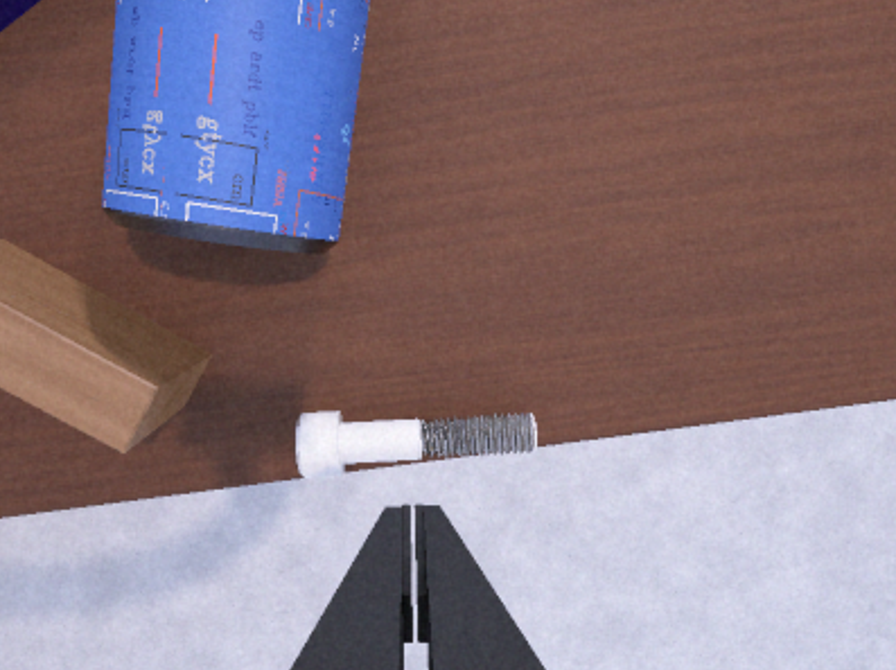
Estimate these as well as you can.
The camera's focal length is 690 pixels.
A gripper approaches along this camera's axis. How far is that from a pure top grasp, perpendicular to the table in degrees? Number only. 9
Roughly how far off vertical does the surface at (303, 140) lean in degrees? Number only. 45
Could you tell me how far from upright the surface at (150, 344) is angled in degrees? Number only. 0
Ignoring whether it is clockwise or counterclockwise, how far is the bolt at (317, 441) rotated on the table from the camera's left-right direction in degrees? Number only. 3
